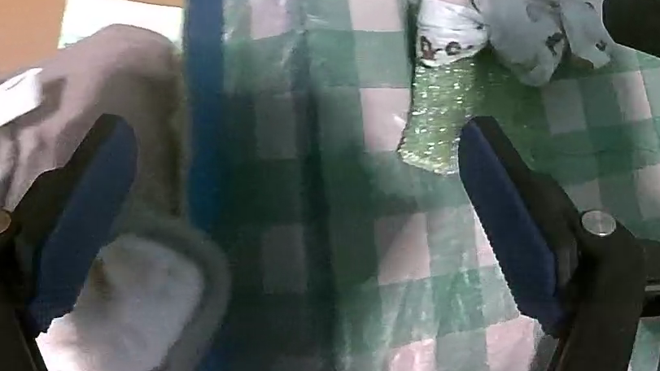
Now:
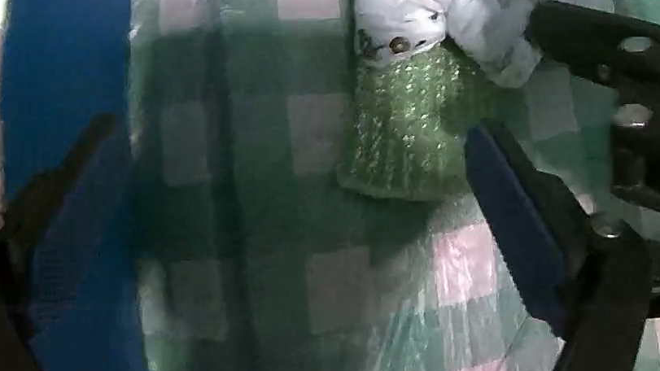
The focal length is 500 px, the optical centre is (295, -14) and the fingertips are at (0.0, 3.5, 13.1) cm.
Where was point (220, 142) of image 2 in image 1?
[307, 126]
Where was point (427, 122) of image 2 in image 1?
[470, 112]
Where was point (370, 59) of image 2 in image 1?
[429, 60]
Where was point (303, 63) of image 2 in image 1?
[372, 64]
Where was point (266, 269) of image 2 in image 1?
[341, 230]
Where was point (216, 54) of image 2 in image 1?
[302, 54]
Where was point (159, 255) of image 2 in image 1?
[250, 220]
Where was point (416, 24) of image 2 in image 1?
[466, 32]
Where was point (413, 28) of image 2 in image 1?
[464, 35]
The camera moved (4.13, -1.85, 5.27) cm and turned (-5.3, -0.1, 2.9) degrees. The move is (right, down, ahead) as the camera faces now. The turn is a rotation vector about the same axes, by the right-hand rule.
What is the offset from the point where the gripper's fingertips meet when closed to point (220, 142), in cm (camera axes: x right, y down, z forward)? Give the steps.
Same point in image 1: (307, 126)
Lens distortion: small
Without the rotation = (307, 126) rotated by (5.3, 0.1, -2.9) degrees = (313, 76)
Parallax in x = 313 - 220 = 93 px
Pixels from centre = 313 - 295 = 18 px
Depth = (focal length · move right - pixels from centre · move ahead) / parallax = (500 · 4.13 - 18 · 5.27) / 93 = (2065 - 94.86) / 93 = 1970.14 / 93 = 21.2 cm
Right of the camera ≈ -3.3 cm
Down from the camera ≈ 6.9 cm
Offset = (right, down, depth) - fingertips = (-3.3, 6.9, 21.2) - (0.0, 3.5, 13.1) = (-3.3, 3.4, 8.1) cm
Between the fingers? no
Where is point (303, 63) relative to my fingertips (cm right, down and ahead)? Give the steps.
Same point in image 1: (372, 64)
Lens distortion: small
Without the rotation = (372, 64) rotated by (5.3, 0.1, -2.9) degrees = (375, 13)
Parallax in x = 375 - 303 = 72 px
Pixels from centre = 375 - 295 = 80 px
Depth = (focal length · move right - pixels from centre · move ahead) / parallax = (500 · 4.13 - 80 · 5.27) / 72 = (2065 - 421.6) / 72 = 1643.4 / 72 = 22.8 cm
Right of the camera = (x - centre x) · depth / focal length = (303 - 295) · 22.8 / 500 = 0.4 cm
Down from the camera = (y - centre y) · depth / focal length = (63 - (-14)) · 22.8 / 500 = 3.5 cm
Offset = (right, down, depth) - fingertips = (0.4, 3.5, 22.8) - (0.0, 3.5, 13.1) = (0.4, 0.0, 9.7) cm
Between the fingers? no
